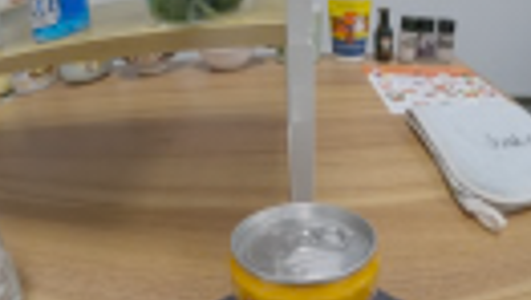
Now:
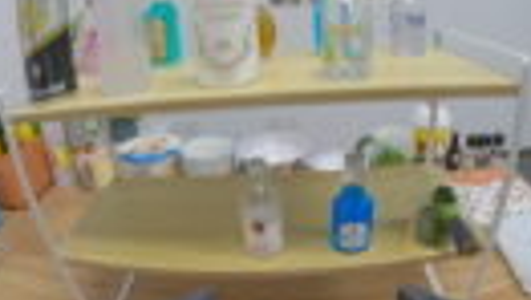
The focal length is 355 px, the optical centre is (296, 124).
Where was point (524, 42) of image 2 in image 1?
out of view
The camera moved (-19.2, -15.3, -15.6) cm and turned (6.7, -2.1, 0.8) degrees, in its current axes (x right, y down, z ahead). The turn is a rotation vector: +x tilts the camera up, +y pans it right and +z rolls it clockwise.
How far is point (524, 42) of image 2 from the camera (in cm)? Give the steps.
In image 1: out of view, so can't triangulate
Depth: about 206.5 cm
